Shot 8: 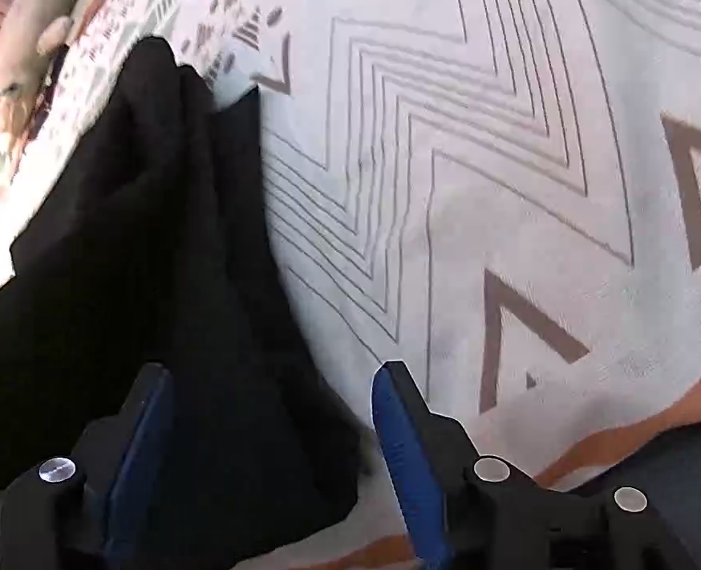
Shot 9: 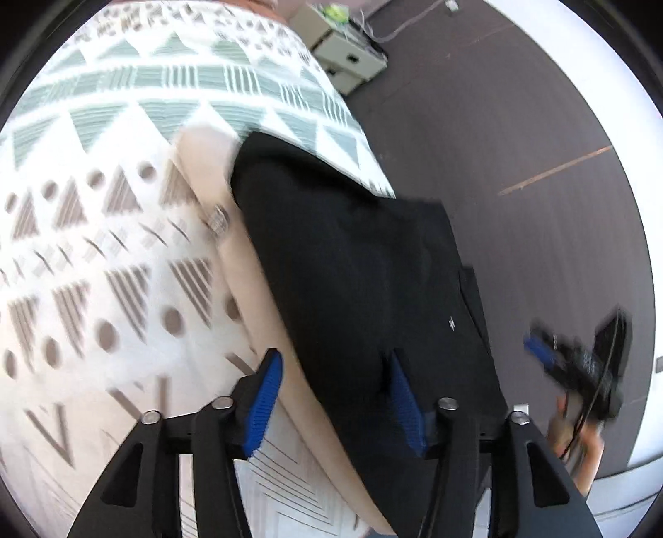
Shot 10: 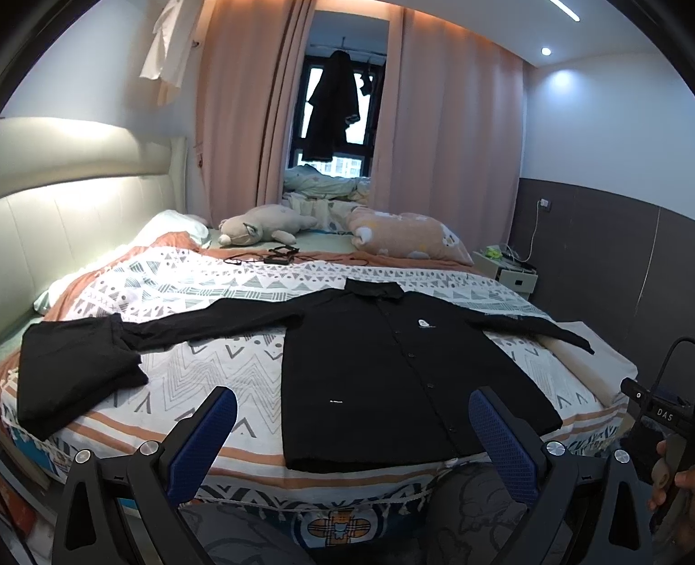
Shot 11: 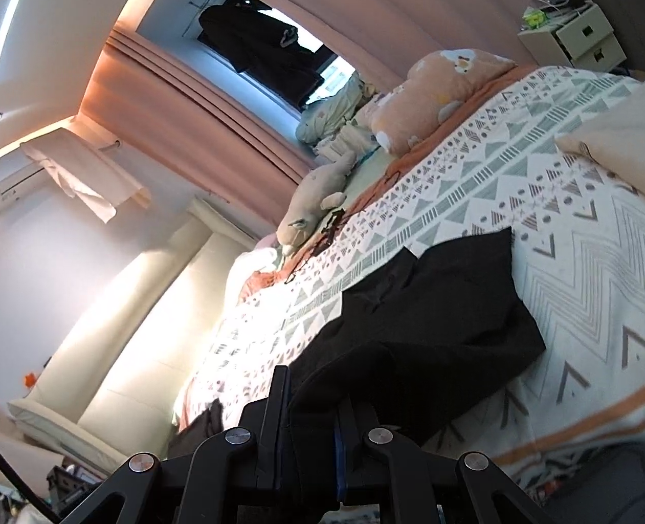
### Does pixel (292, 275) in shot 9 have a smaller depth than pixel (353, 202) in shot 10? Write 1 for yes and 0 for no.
1

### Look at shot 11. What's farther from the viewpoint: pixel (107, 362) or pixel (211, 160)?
pixel (211, 160)

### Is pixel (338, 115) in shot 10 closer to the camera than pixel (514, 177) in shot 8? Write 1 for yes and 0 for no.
0

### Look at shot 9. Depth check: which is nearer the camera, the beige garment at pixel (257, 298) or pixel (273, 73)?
beige garment at pixel (257, 298)

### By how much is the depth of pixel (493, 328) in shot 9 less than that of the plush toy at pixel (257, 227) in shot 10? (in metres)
0.360

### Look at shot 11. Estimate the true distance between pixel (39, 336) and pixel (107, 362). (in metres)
0.397

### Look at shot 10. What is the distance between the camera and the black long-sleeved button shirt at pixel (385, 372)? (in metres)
0.479

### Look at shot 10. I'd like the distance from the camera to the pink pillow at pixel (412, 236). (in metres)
1.391

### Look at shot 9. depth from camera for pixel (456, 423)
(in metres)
0.063

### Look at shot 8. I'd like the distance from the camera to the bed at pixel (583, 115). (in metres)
0.130

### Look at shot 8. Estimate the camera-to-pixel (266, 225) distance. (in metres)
0.215

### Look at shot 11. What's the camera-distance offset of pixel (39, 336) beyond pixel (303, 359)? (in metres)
0.322

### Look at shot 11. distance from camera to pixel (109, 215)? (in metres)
1.429

